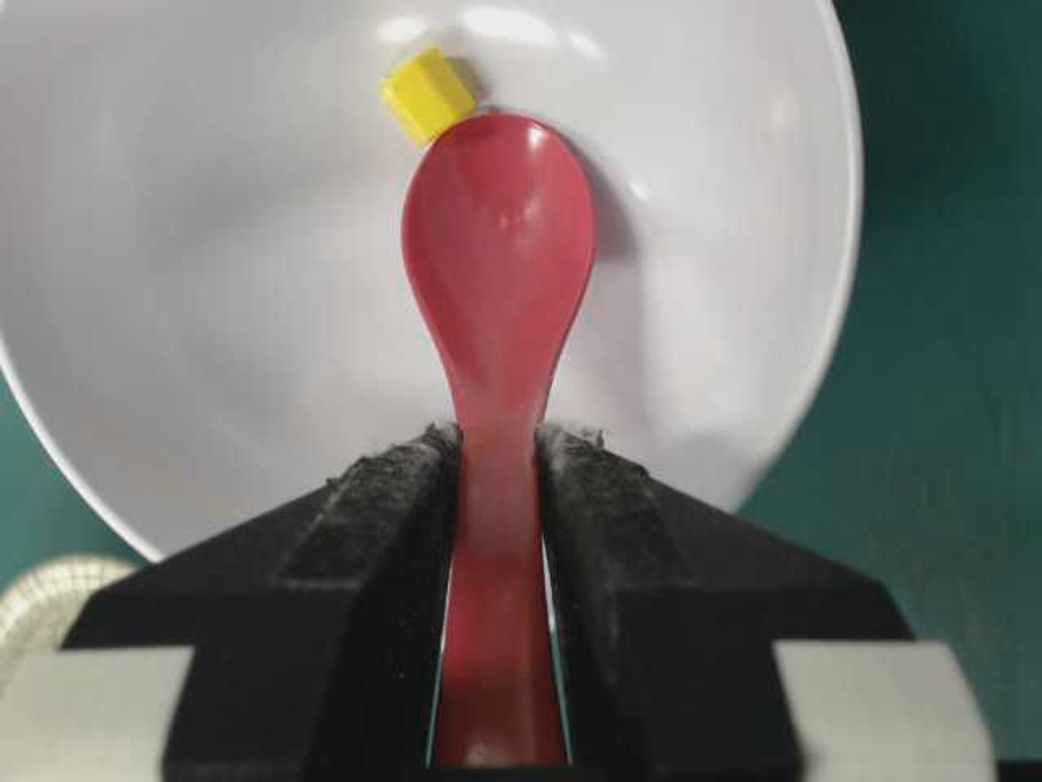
**teleop here, will the yellow block fit between the pads at 30 millimeters open? Answer yes or no.**
Yes.

**I'm wondering how far the yellow block near (425, 90) is from the white bowl near (215, 341).**
69 millimeters.

**What is the distance between the camera and the white bowl?**
226 millimeters.

